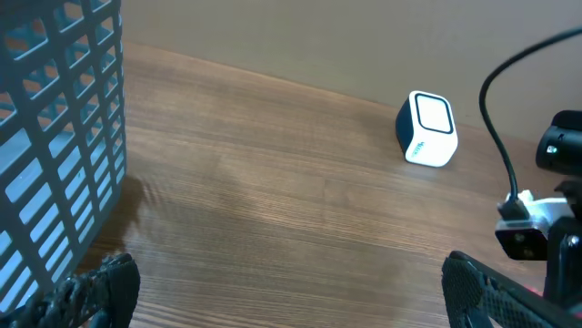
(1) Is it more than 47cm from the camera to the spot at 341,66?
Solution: Yes.
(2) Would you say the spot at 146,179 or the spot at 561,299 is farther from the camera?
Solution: Probably the spot at 146,179.
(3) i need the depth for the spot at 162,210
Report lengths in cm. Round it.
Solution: 36cm, roughly.
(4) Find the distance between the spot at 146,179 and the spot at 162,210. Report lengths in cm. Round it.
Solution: Close to 6cm.
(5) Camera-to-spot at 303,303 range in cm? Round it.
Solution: It's about 32cm away.
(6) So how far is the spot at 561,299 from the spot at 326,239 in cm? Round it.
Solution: ~23cm
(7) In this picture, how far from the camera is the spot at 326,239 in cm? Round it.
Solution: Approximately 39cm.
